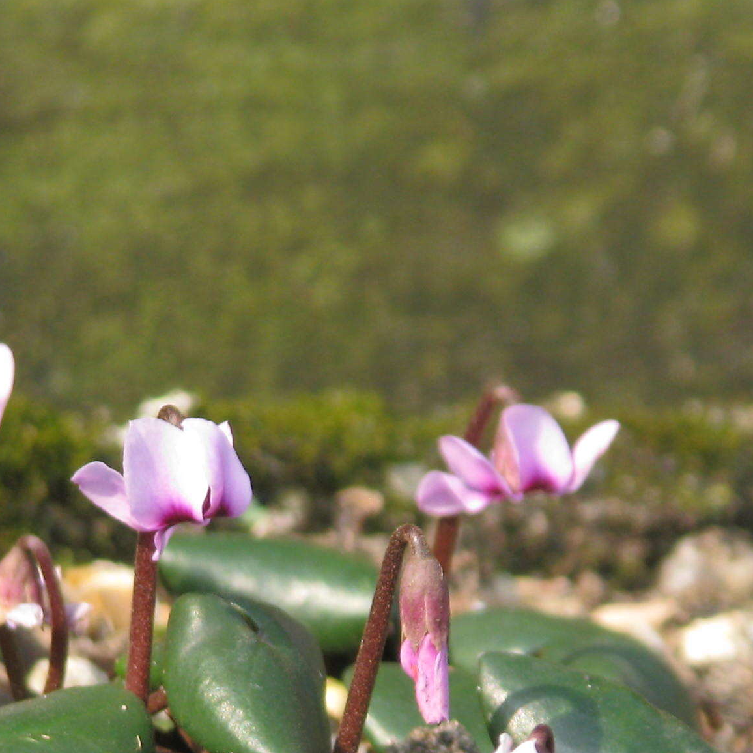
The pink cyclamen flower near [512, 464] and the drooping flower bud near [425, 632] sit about 3.3 cm from each other.
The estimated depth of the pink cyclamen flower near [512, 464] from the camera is 31.6 cm.
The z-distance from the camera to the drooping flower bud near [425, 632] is 29.2 cm.
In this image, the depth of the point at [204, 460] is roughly 29.0 cm.
